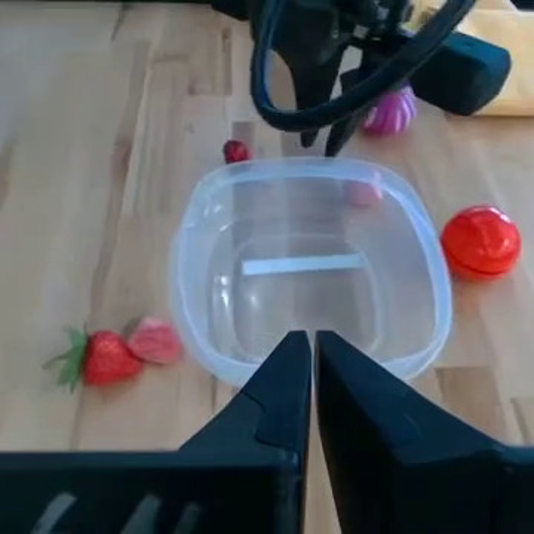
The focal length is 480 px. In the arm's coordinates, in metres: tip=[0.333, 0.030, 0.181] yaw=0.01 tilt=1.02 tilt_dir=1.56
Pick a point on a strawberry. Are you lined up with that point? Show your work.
Strawberry: at (153, 341)
Going straight down, the gripper lands at: (279, 518)
Error right in the picture ≈ -0.079 m
Error up in the picture ≈ 0.097 m
Picture right, in the arm's axes = (cos(yaw), sin(yaw)) = (cos(0.01), sin(0.01)) = (1.000, 0.010)
Picture up, in the arm's axes = (-sin(yaw), cos(yaw)) = (-0.010, 1.000)
Move = error right * picture right + error up * picture up = -0.079 * (1.000, 0.010) + 0.097 * (-0.010, 1.000) = (-0.080, 0.096) m
Target = tip + move = (0.333, 0.030) + (-0.080, 0.096) = (0.253, 0.126) m
Distance to move = sqrt((-0.080)^2 + 0.096^2) = 0.125 m
Lined up (within 0.02 m)? 0.125 >= 0.02, so no
